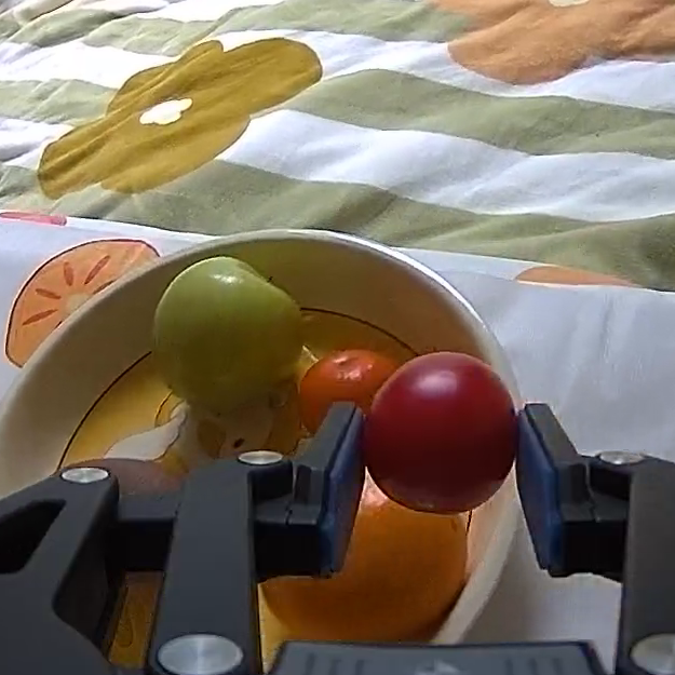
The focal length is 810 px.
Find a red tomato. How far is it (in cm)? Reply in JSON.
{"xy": [443, 423], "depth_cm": 13.5}
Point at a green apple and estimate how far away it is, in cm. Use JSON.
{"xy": [227, 335], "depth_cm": 26.5}
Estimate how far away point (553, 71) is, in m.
0.705
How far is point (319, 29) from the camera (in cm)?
80.9
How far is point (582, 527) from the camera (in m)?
0.097
